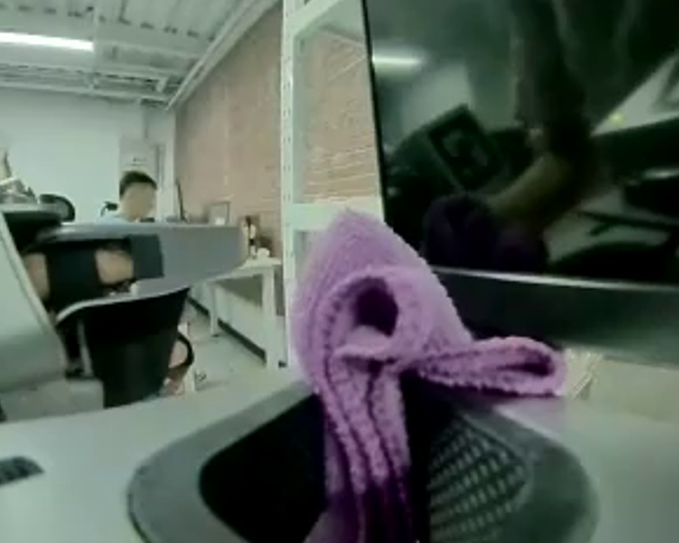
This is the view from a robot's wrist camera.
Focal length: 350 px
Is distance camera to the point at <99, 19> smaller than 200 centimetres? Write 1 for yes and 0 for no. 0
